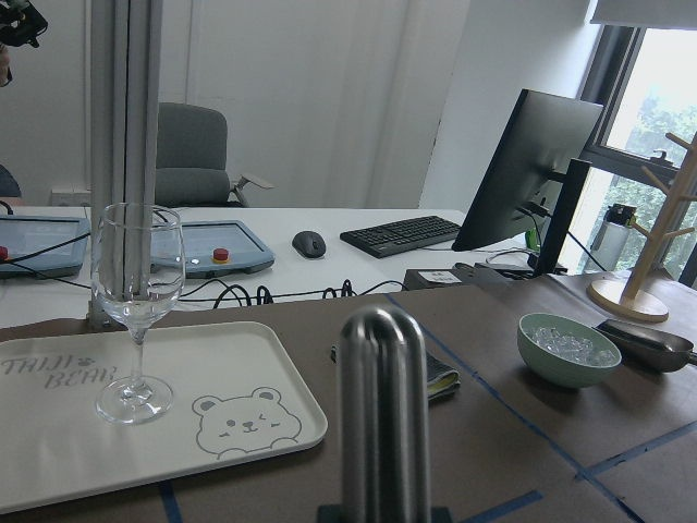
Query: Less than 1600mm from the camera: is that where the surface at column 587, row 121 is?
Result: yes
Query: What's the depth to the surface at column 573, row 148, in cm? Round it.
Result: 121cm
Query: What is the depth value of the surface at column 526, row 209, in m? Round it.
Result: 1.15m
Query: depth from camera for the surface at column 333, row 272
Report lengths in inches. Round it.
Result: 45in
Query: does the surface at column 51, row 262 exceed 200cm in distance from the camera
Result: no
